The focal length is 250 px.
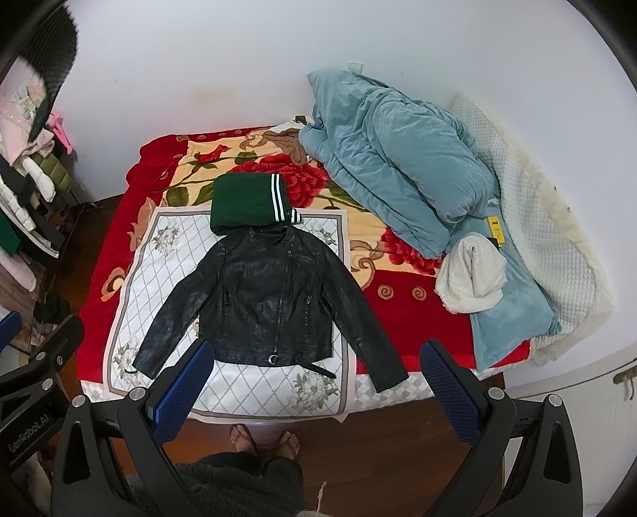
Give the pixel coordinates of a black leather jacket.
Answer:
[271, 294]

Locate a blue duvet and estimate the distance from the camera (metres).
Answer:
(398, 159), 0.807 metres

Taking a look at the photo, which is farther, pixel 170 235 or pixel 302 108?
pixel 302 108

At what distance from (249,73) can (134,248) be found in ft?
3.094

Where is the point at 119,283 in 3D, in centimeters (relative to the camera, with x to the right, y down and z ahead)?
(-65.2, 4.7, 60.8)

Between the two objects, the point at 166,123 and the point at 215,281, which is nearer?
the point at 215,281

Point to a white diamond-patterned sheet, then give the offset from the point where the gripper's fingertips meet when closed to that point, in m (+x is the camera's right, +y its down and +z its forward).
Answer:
[151,255], offset (-0.559, -0.083, 0.554)

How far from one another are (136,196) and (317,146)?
2.655ft

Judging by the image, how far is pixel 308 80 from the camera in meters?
0.939

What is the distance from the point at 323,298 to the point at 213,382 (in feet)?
1.198

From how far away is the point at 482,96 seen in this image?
3.126 feet

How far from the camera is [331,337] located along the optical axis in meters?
0.614

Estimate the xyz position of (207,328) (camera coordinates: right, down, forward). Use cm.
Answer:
(-28.9, 15.3, 57.8)

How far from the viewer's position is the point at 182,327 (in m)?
0.574

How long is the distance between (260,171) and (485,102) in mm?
1402

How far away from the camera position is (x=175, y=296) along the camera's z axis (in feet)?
2.001

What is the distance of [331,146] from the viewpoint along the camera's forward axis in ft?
3.137

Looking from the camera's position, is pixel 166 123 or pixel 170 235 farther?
pixel 166 123

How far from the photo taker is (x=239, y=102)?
1000mm

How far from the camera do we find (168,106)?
36.03 inches
